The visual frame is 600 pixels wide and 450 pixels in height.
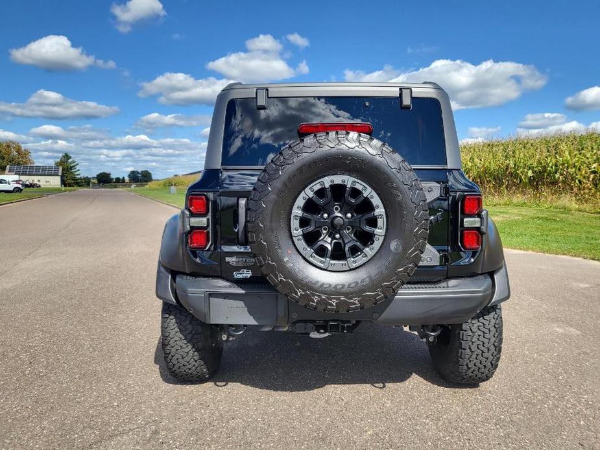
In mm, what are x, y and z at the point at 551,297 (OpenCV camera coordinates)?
(3129, 899, 5211)

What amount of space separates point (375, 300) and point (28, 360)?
2892mm

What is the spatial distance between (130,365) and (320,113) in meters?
2.41

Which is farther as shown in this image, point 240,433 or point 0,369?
point 0,369

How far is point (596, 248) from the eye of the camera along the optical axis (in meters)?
7.99

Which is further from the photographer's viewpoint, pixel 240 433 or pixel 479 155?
pixel 479 155

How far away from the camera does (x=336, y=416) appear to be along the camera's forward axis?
2.56 metres

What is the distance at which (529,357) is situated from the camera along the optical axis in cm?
344

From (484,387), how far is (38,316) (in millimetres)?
4386

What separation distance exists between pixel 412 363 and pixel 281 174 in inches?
79.9

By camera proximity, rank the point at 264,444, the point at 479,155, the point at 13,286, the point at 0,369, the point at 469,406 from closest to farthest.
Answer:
1. the point at 264,444
2. the point at 469,406
3. the point at 0,369
4. the point at 13,286
5. the point at 479,155

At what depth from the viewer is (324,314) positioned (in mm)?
2494

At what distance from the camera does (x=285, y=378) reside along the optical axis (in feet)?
10.1

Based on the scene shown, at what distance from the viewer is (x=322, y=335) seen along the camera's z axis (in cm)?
262

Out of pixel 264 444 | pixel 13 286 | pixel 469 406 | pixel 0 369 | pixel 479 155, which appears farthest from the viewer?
pixel 479 155

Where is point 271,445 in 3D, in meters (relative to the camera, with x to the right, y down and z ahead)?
(-0.15, 1.19, 2.27)

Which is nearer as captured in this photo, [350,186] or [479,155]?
[350,186]

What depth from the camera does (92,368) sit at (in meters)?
3.23

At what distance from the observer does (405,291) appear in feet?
8.20

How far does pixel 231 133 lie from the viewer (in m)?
2.87

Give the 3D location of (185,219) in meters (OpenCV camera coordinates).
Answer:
(-0.70, -0.03, 2.57)

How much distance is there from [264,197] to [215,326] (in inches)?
47.0

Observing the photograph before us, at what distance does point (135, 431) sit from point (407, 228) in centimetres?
192
